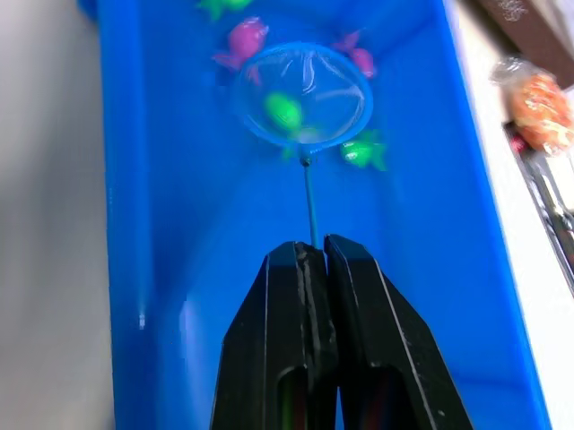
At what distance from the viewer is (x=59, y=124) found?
144mm

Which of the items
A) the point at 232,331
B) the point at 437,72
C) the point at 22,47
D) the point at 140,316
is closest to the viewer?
the point at 232,331

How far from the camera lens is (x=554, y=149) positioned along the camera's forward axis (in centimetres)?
40.6

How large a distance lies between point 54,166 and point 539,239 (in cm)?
44.1

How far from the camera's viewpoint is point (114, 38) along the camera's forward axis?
0.10m

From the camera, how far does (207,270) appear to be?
15.4 centimetres

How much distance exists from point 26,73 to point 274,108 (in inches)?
4.19

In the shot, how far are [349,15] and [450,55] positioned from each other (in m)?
0.07

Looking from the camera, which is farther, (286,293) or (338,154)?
(338,154)

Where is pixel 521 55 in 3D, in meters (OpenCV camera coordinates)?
(0.291, -0.194, 0.430)

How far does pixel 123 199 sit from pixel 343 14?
8.01 inches

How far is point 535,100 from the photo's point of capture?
0.41 m

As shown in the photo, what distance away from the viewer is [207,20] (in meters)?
0.19

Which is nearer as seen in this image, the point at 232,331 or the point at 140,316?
the point at 232,331

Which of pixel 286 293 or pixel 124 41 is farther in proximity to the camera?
pixel 124 41

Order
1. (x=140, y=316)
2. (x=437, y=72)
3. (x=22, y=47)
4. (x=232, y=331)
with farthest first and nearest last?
1. (x=437, y=72)
2. (x=22, y=47)
3. (x=140, y=316)
4. (x=232, y=331)

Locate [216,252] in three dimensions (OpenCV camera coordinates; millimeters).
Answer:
(-32, 18, 161)

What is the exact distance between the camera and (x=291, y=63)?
7.42 inches

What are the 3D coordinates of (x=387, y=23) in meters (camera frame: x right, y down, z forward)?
(0.066, -0.124, 0.229)

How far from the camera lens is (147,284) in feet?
0.30

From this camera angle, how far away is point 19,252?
0.410 feet

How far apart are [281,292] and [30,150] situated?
0.419 feet

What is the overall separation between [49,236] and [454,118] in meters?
0.21
